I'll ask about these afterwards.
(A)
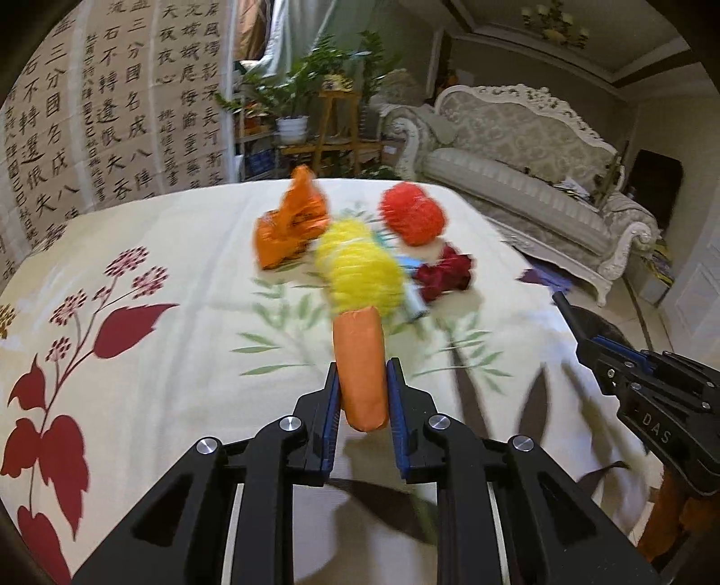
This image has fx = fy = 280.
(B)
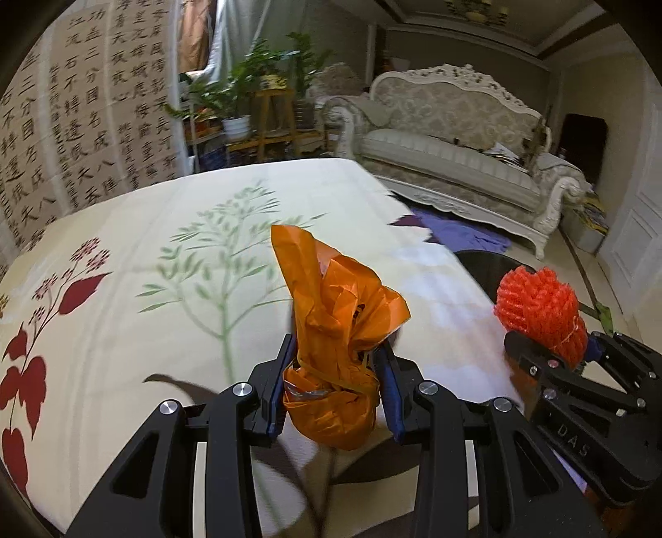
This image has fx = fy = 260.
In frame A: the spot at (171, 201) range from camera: 12.5 inches
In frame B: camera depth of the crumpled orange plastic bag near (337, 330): 3.3 inches
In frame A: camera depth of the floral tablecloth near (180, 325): 6.6 inches
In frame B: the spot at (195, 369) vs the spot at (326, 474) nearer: the spot at (326, 474)
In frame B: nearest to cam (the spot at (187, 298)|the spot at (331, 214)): the spot at (187, 298)
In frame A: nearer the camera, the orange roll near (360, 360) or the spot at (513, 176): the orange roll near (360, 360)
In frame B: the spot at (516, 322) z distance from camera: 4.9 inches
